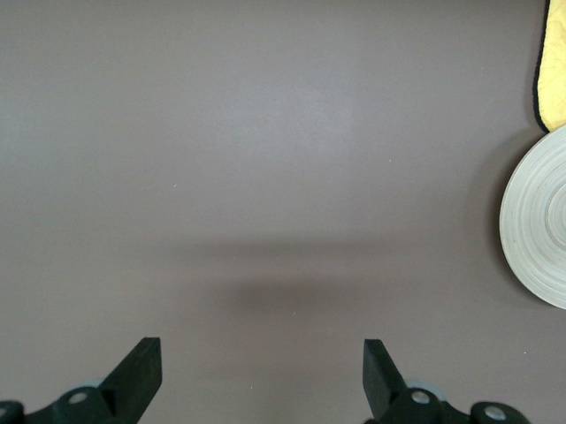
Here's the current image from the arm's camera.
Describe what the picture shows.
A mostly bare grey-brown surface with two black gripper fingers at the bottom, and a round whitish object and part of a yellow item with a dark edge on the right.

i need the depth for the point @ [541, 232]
The point @ [541, 232] sits about 52.2 centimetres away.

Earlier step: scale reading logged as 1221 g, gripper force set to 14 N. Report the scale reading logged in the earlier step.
1221 g

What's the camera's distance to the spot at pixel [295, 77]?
Around 50.8 centimetres.

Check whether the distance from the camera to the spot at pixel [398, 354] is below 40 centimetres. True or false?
False

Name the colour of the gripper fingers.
Black

